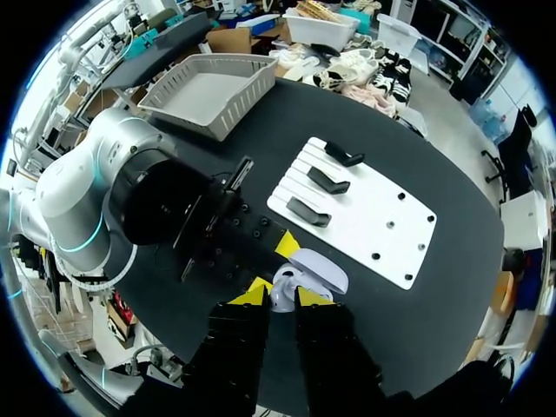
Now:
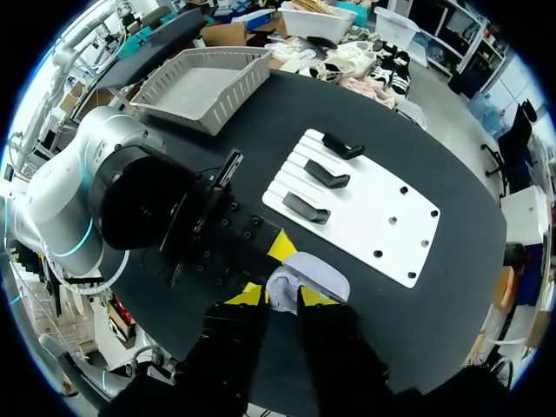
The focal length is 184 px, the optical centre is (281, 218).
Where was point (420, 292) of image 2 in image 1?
[416, 294]
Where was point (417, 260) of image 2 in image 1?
[414, 263]
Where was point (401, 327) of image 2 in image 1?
[399, 328]
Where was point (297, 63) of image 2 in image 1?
[301, 71]
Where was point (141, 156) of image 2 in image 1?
[162, 159]
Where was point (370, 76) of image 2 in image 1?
[372, 84]
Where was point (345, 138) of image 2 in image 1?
[346, 146]
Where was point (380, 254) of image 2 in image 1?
[377, 256]
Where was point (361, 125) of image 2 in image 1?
[362, 134]
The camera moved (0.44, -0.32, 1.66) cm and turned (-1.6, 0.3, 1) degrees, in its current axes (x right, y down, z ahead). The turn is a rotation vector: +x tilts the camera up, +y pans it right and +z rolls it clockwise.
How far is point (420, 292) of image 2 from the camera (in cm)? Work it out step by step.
In image 1: (416, 294)
Lens distortion: too large to triangulate
Estimated depth ≈ 24.1 cm
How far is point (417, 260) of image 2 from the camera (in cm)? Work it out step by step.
In image 1: (414, 263)
Lens distortion: too large to triangulate
Estimated depth ≈ 24.4 cm
